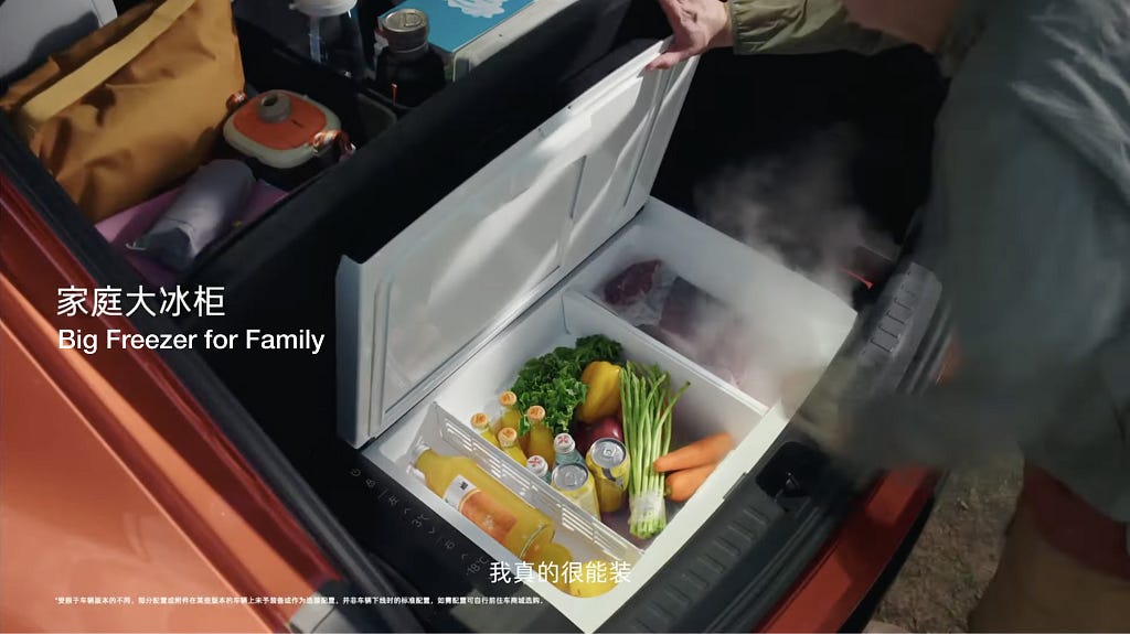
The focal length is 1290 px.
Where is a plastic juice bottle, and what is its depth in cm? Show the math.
Position in the image: (484, 501)
Endpoints: (413, 451), (545, 544)
Size in pixels = √((545 - 413)² + (544 - 451)²) = 161 px
True size ≈ 24.9 cm
Depth = focal length × true size / size in pixels = 1290 × 24.9 / 161 = 199.5 cm
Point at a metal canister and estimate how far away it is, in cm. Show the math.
Position in the image: (609, 472)
Endpoints: (606, 438), (613, 511)
Size in pixels = √((613 - 606)² + (511 - 438)²) = 73 px
True size ≈ 11.8 cm
Depth = focal length × true size / size in pixels = 1290 × 11.8 / 73 = 208.5 cm
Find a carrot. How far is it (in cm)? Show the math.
Position in the image: (695, 453)
Endpoints: (654, 468), (733, 441)
Size in pixels = √((733 - 654)² + (468 - 441)²) = 83 px
True size ≈ 13.4 cm
Depth = focal length × true size / size in pixels = 1290 × 13.4 / 83 = 208.3 cm
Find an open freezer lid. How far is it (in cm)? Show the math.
Position in the image: (500, 243)
Endpoints: (340, 391), (693, 60)
Size in pixels = √((693 - 340)² + (391 - 60)²) = 484 px
True size ≈ 70.9 cm
Depth = focal length × true size / size in pixels = 1290 × 70.9 / 484 = 189.0 cm
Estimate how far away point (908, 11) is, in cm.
155.2
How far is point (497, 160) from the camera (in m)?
1.69
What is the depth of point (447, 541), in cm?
190.3
